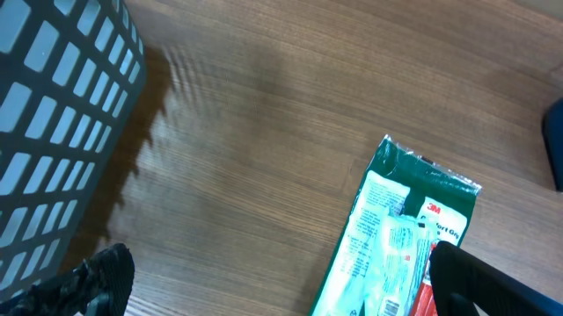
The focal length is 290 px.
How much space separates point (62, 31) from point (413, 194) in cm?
33.8

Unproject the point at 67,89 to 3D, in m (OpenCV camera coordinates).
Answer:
(-0.141, -0.045, 0.186)

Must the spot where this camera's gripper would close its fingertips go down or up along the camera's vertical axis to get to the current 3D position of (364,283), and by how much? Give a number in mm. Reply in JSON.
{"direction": "down", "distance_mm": 95}

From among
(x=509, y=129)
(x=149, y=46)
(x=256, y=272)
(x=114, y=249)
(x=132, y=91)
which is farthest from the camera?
(x=509, y=129)

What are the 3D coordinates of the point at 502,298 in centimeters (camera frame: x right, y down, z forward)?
(5.1, 3.3, 6.6)

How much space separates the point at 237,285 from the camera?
0.30 meters

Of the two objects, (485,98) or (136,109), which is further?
(485,98)

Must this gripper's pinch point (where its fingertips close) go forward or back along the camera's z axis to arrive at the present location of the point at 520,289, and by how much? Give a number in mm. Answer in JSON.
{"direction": "back", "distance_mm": 29}

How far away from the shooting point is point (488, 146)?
355 millimetres

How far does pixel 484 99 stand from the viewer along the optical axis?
362 millimetres

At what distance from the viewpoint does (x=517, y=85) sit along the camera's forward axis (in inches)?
14.55

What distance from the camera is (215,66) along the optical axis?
333 millimetres

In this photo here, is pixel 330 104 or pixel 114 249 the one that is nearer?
pixel 114 249

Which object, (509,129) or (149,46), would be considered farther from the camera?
(509,129)

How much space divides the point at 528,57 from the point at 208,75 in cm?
41.8

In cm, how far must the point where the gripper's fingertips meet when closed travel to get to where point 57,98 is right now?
18.0

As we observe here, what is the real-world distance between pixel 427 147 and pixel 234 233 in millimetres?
251

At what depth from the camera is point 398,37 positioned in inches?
14.23

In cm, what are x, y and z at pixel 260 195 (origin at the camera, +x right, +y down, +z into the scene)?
(-2.4, 4.1, 31.9)

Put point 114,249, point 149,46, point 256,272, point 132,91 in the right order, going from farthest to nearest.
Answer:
point 149,46, point 256,272, point 132,91, point 114,249

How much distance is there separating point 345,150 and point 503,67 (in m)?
0.25

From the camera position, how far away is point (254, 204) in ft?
1.04

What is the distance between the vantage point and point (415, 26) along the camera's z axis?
0.37 metres

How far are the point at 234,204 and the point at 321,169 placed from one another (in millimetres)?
106

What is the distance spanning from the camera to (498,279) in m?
0.07

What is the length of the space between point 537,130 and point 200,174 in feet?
1.40

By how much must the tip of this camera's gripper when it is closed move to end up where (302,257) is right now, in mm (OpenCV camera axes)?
(23, 76, 220)
